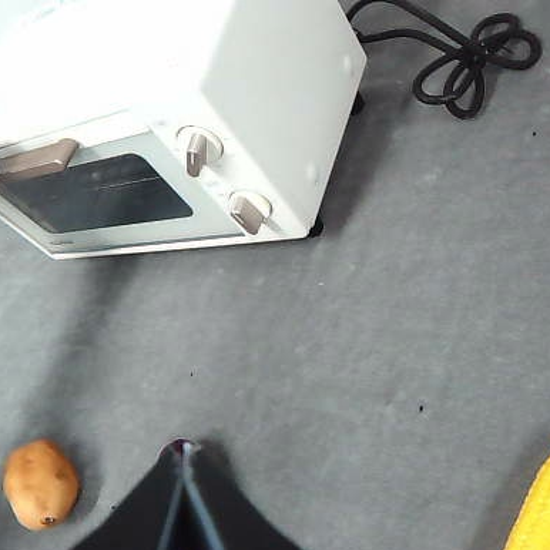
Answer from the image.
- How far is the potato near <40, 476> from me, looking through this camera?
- about 0.573 meters
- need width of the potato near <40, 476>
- about 0.063 meters
